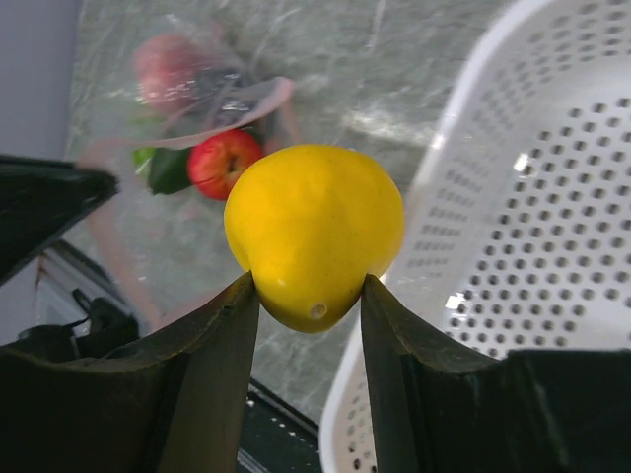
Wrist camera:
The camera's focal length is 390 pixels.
**Between the basket at pixel (552,198) and the surface at (31,80), which is further from where the shot was taken?
A. the basket at pixel (552,198)
B. the surface at (31,80)**
B. the surface at (31,80)

**need distance the basket at pixel (552,198) to the surface at (31,80)
A. 70 cm
B. 39 cm**
A. 70 cm

**What's the z-distance of the surface at (423,397) from the camera?
A. 6 cm
B. 10 cm**
A. 6 cm

**In terms of distance to the camera, which is greater: the surface at (417,59) or the surface at (231,50)?
A. the surface at (417,59)
B. the surface at (231,50)**
B. the surface at (231,50)

